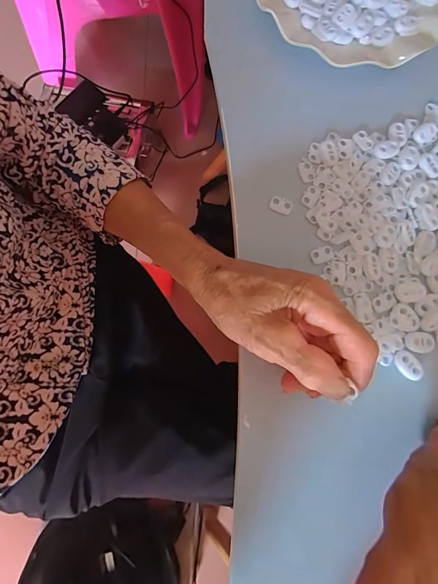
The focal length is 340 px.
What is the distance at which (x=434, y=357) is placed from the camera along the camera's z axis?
0.28 metres

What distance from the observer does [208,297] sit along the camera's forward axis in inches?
8.85

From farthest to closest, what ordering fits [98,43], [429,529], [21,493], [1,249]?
[98,43], [21,493], [1,249], [429,529]

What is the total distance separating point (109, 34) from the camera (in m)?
1.10

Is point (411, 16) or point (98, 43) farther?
point (98, 43)

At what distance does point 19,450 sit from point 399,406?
29.7 centimetres

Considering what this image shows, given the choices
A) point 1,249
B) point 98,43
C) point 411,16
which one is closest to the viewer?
point 1,249

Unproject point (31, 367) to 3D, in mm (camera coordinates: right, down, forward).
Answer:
(-174, 65, 323)

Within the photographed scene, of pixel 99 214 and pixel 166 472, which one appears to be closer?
pixel 99 214

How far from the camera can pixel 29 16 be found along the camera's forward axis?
68.8 cm

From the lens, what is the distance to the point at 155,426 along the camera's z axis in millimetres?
412

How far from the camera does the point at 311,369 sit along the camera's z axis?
0.20m

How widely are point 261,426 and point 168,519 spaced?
0.48 metres

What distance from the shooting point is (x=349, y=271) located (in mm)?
276

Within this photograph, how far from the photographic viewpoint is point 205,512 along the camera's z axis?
3.054 feet

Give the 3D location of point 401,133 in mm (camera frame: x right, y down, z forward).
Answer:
(156, -139, 279)

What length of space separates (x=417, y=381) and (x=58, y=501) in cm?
36.1

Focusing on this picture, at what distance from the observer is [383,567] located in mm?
183

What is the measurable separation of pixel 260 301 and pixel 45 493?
1.057ft

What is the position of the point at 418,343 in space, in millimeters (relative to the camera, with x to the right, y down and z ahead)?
(148, 33, 274)

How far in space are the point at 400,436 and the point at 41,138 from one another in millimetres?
357

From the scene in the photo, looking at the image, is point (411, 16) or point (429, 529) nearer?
point (429, 529)

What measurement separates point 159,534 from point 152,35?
129.1 centimetres
